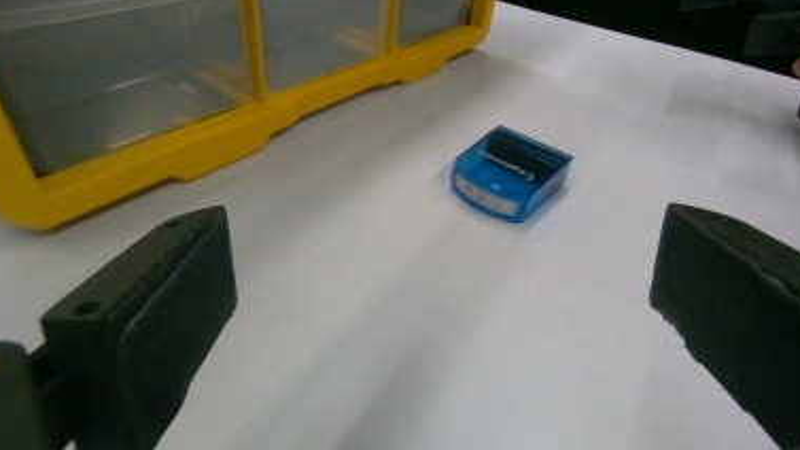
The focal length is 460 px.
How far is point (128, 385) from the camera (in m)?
0.061
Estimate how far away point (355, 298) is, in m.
0.200
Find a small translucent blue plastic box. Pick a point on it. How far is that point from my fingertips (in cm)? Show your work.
Where the fingertips would meet: at (436, 226), depth ≈ 11.4 cm
Small translucent blue plastic box: at (510, 170), depth ≈ 25.8 cm
Forward = object depth − fingertip depth = 25.8 − 11.4 = 14.4 cm
Right of the fingertips ≈ 5.4 cm
Down from the fingertips ≈ -2.1 cm
Distance = √(forward² + right² + down²) = √(14.4² + 5.4² + (-2.1)²) = 15.5 cm
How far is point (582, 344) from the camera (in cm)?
19.1
